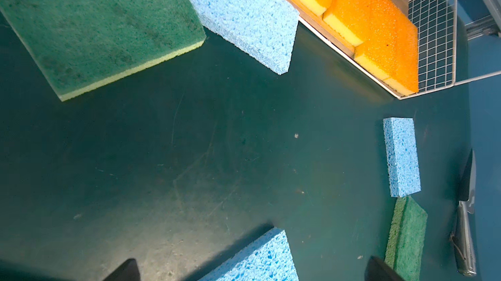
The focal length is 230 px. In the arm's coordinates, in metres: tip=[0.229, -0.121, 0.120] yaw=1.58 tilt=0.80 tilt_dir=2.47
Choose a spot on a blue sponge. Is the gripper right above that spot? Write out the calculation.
Blue sponge: at (241, 9)
Spot straight below the gripper: (181, 211)
Offset right in the picture ≈ 0.047 m
Offset up in the picture ≈ 0.174 m
Picture right, in the arm's axes = (cos(yaw), sin(yaw)) = (cos(1.58), sin(1.58)) = (-0.009, 1.000)
Picture up, in the arm's axes = (-sin(yaw), cos(yaw)) = (-1.000, -0.009)
Move = offset right × picture right + offset up × picture up = 0.047 × (-0.009, 1.000) + 0.174 × (-1.000, -0.009) = (-0.174, 0.045) m
New position = tip + move = (0.229, -0.121) + (-0.174, 0.045) = (0.055, -0.076) m
Distance to move = √((-0.174)² + 0.045²) = 0.180 m
Lined up (within 0.02 m)? 0.180 ≥ 0.02, so no
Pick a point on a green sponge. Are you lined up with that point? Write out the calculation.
Green sponge: at (102, 17)
Spot straight below the gripper: (181, 211)
Offset right in the picture ≈ -0.062 m
Offset up in the picture ≈ 0.129 m
Picture right, in the arm's axes = (cos(yaw), sin(yaw)) = (cos(1.58), sin(1.58)) = (-0.009, 1.000)
Picture up, in the arm's axes = (-sin(yaw), cos(yaw)) = (-1.000, -0.009)
Move = offset right × picture right + offset up × picture up = -0.062 × (-0.009, 1.000) + 0.129 × (-1.000, -0.009) = (-0.128, -0.063) m
New position = tip + move = (0.229, -0.121) + (-0.128, -0.063) = (0.101, -0.184) m
Distance to move = √((-0.128)² + (-0.063)²) = 0.143 m
Lined up (within 0.02 m)? 0.143 ≥ 0.02, so no
